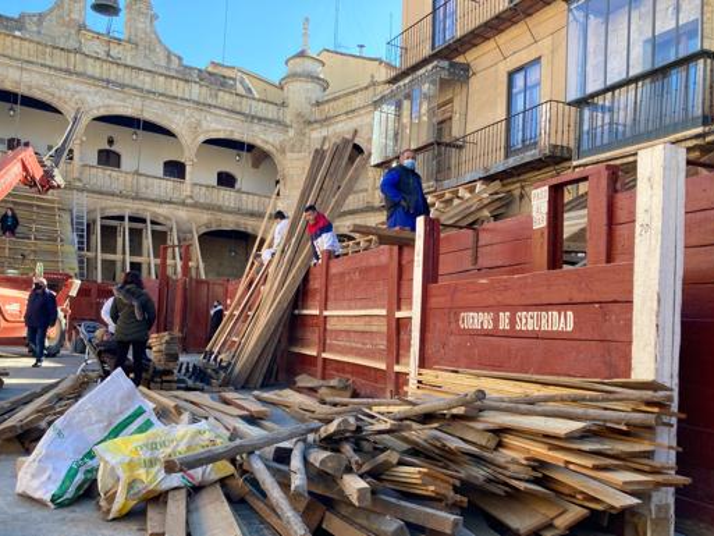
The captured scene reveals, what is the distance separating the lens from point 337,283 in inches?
343

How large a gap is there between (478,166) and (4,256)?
1633 cm

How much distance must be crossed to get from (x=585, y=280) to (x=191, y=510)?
2667mm

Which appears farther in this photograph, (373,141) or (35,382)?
(373,141)

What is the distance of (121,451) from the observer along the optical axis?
3930 mm

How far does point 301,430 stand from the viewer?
162 inches

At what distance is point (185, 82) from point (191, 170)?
3.89 m

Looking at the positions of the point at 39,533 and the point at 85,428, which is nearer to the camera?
the point at 39,533

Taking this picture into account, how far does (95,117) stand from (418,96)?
16.7 metres

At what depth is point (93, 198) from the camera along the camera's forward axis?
27180mm

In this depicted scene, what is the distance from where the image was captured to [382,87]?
2767 centimetres

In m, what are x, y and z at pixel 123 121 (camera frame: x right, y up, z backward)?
(-10.65, 6.65, -30.17)

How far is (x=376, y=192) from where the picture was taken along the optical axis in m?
26.4

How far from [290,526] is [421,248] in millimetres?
3349

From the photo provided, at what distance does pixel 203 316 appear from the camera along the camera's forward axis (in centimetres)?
1599

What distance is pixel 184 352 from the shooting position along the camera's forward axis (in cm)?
1560

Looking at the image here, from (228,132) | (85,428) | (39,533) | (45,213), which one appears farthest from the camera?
(228,132)

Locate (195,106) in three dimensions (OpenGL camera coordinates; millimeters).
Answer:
(-7255, 7253, -29830)

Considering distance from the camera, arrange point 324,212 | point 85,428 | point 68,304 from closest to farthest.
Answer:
point 85,428 < point 324,212 < point 68,304

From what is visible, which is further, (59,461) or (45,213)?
(45,213)

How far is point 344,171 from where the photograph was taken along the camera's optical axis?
1051cm

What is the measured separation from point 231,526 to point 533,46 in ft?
45.3

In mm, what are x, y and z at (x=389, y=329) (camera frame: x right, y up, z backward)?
(327, -628, -6852)
